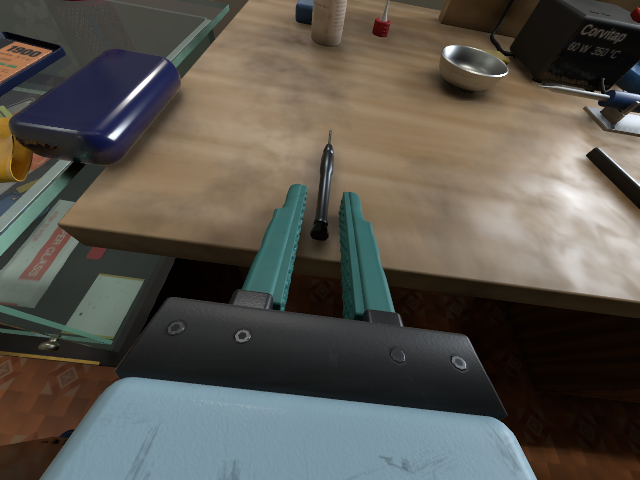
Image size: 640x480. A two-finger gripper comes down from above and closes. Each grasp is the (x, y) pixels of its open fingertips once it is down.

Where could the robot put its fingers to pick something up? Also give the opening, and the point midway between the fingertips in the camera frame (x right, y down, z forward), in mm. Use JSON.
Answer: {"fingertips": [[304, 180], [345, 186]], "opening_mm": 31, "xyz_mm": [4, -42, 183]}

